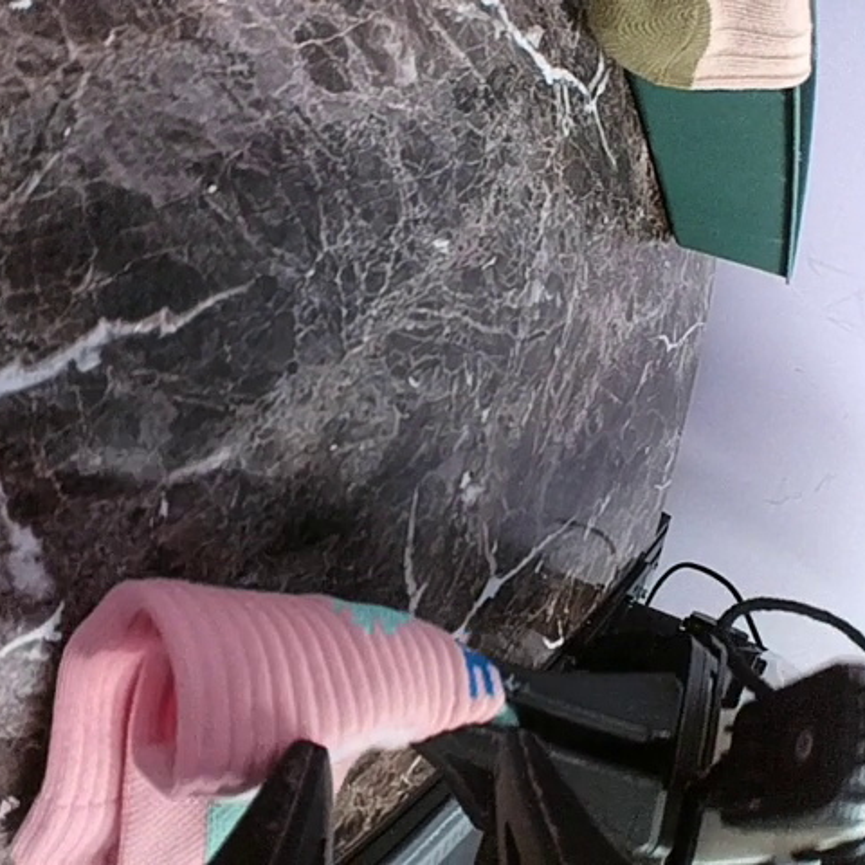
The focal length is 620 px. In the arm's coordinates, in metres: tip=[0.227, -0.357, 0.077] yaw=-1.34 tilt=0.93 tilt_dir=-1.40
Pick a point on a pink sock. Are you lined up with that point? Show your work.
Pink sock: at (190, 683)
Spot straight below the gripper: (320, 700)
Offset right in the image: about -0.018 m
Offset up in the image: about 0.012 m
Image right, in the arm's axes = (cos(yaw), sin(yaw)) = (cos(-1.34), sin(-1.34)) = (0.229, -0.973)
Image up, in the arm's axes = (-sin(yaw), cos(yaw)) = (0.973, 0.229)
Move = offset right * image right + offset up * image up = -0.018 * (0.229, -0.973) + 0.012 * (0.973, 0.229) = (0.008, 0.020) m
Target = tip + move = (0.227, -0.357) + (0.008, 0.020) = (0.235, -0.337) m
Length of the move = sqrt(0.008^2 + 0.020^2) = 0.022 m
Lined up (within 0.02 m)? 0.022 >= 0.02, so no
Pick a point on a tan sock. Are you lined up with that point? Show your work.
Tan sock: at (678, 44)
Spot straight below the gripper: (320, 700)
Offset right in the image: about 0.191 m
Offset up in the image: about 0.132 m
Image right, in the arm's axes = (cos(yaw), sin(yaw)) = (cos(-1.34), sin(-1.34)) = (0.229, -0.973)
Image up, in the arm's axes = (-sin(yaw), cos(yaw)) = (0.973, 0.229)
Move = offset right * image right + offset up * image up = 0.191 * (0.229, -0.973) + 0.132 * (0.973, 0.229) = (0.172, -0.156) m
Target = tip + move = (0.227, -0.357) + (0.172, -0.156) = (0.399, -0.513) m
Length of the move = sqrt(0.172^2 + (-0.156)^2) = 0.232 m
Lined up (within 0.02 m)? 0.232 >= 0.02, so no
